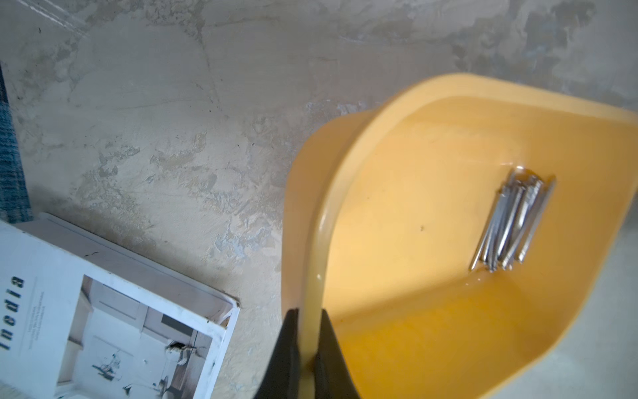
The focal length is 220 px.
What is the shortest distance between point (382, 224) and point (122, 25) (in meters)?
0.338

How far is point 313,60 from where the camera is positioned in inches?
9.21

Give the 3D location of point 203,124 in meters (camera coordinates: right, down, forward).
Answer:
(-0.118, -0.072, 0.248)

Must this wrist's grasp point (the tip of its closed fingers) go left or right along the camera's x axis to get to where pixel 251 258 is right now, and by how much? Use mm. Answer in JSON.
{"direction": "left", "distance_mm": 67}

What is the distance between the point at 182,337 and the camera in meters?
0.222

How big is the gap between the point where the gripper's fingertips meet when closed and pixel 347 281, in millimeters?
73

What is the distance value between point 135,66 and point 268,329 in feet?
1.039

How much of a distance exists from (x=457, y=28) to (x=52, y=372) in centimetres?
53.1

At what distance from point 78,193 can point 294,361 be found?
1.108ft

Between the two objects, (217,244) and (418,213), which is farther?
(217,244)

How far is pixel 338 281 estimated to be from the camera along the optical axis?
159 millimetres

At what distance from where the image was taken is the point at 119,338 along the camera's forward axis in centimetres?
22.9

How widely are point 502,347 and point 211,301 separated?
27.4cm

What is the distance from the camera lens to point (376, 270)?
17.3 centimetres

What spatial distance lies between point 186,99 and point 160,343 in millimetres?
241

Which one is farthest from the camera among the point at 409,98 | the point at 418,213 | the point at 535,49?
the point at 535,49

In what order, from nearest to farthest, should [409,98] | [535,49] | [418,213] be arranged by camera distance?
[409,98] → [418,213] → [535,49]

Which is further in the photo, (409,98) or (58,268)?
(58,268)

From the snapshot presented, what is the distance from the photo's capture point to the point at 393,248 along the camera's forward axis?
174 millimetres

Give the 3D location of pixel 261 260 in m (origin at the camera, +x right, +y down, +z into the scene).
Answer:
(-0.055, 0.070, 0.254)

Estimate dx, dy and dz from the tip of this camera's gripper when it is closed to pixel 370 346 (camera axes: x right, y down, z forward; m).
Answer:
(0.045, 0.057, 0.072)

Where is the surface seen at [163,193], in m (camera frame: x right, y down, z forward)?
(-0.169, -0.001, 0.257)

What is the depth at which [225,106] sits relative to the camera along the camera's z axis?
0.245 meters

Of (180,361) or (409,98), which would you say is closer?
(409,98)

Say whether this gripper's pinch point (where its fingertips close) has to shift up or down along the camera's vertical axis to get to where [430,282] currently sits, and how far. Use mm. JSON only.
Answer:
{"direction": "down", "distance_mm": 25}

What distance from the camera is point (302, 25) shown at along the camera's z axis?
0.232 m

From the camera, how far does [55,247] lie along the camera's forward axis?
22.5cm
